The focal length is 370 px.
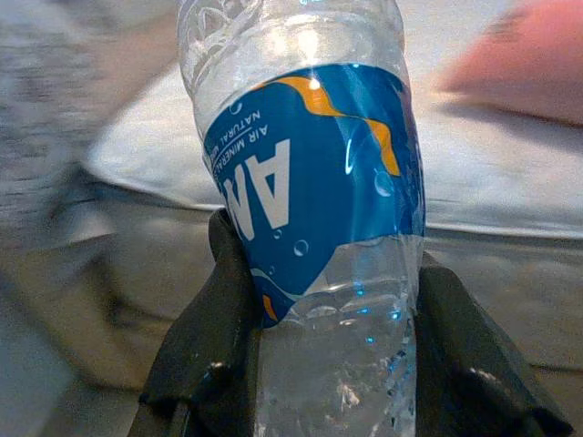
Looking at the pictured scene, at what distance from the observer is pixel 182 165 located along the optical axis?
0.440 meters

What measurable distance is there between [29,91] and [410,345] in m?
0.469

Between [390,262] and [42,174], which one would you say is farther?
[42,174]

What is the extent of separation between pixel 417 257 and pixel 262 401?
4.5cm

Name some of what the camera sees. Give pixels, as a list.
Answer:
- clear crinkled bottle (313, 196)

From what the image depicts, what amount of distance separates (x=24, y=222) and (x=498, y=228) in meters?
0.496

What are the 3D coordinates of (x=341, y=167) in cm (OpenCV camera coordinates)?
(0.8, -0.9, 6.8)

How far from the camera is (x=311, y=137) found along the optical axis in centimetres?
6.9

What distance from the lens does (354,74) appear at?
7.3 cm

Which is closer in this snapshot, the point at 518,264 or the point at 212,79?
the point at 212,79

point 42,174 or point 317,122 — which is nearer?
point 317,122

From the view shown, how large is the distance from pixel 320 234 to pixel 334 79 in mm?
30

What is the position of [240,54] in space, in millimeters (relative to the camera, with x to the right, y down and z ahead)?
(-12, -37, 84)

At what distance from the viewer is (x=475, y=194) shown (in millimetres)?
400

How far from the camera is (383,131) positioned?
0.235 feet

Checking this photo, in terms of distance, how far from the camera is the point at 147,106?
534mm

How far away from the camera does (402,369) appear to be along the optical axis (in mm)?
72

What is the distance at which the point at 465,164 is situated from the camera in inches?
16.25
